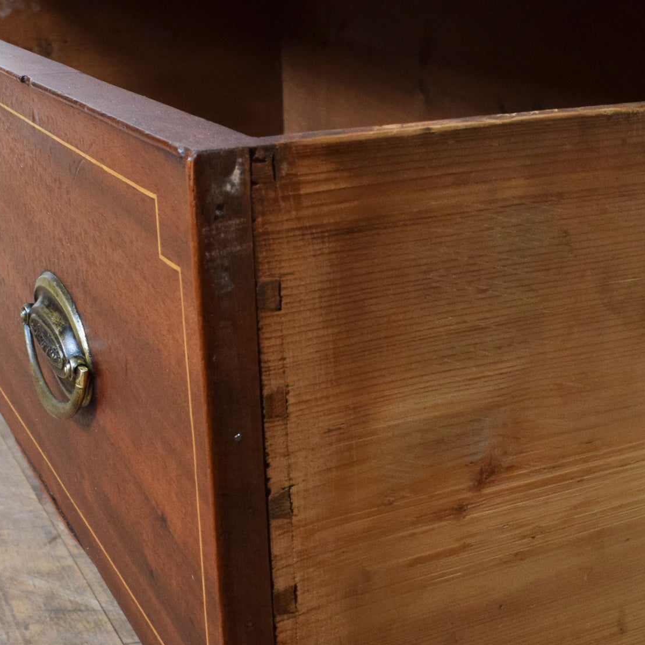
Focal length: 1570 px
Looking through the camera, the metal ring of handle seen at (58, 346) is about 26 in away.
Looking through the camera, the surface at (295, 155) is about 20 in away.
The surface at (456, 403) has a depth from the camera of 22 in.
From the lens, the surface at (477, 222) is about 21 in away.
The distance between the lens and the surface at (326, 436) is 21 in.
